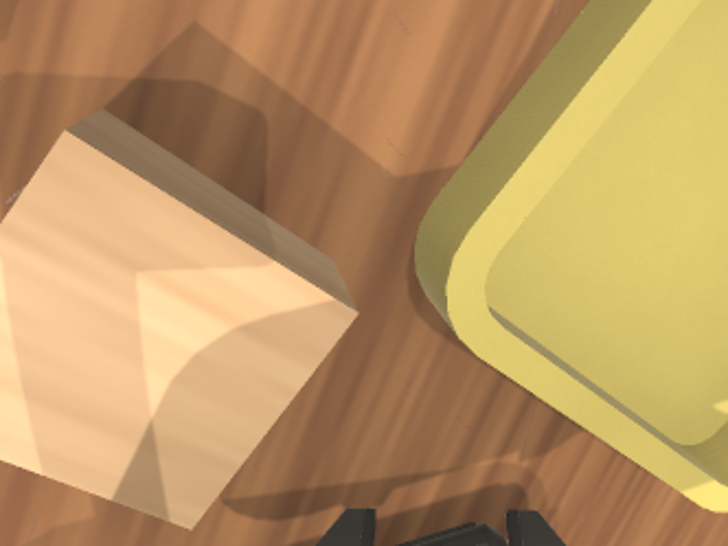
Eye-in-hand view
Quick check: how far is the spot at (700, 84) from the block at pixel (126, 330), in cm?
About 10.7 centimetres.
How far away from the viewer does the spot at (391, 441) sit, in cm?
It's 12.8 centimetres away.
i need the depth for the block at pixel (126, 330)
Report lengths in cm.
8.4 centimetres, roughly.
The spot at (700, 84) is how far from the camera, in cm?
It's roughly 11.0 centimetres from the lens.
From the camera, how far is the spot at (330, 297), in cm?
I'd estimate 8.8 centimetres.
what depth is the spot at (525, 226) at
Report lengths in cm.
11.3 centimetres or so.
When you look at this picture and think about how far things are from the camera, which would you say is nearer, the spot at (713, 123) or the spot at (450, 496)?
Looks like the spot at (713, 123).
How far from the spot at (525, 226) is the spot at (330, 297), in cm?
4.5 centimetres or so.
